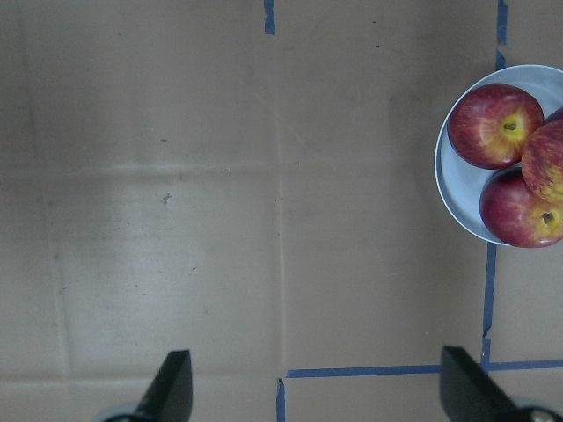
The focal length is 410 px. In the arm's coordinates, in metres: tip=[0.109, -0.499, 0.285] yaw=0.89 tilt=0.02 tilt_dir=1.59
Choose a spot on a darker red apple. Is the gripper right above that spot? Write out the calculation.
Darker red apple: at (542, 153)
Spot straight below the gripper: (292, 241)
Error right in the image ~ 0.204 m
Error up in the image ~ 0.084 m
Image right, in the arm's axes = (cos(yaw), sin(yaw)) = (cos(0.89), sin(0.89)) = (0.629, 0.777)
Image up, in the arm's axes = (-sin(yaw), cos(yaw)) = (-0.777, 0.629)
Move = error right * image right + error up * image up = 0.204 * (0.629, 0.777) + 0.084 * (-0.777, 0.629) = (0.063, 0.211) m
Target = tip + move = (0.109, -0.499) + (0.063, 0.211) = (0.172, -0.288) m
Distance to move = sqrt(0.063**2 + 0.211**2) = 0.220 m
Lined up (within 0.02 m)? 0.220 >= 0.02, so no
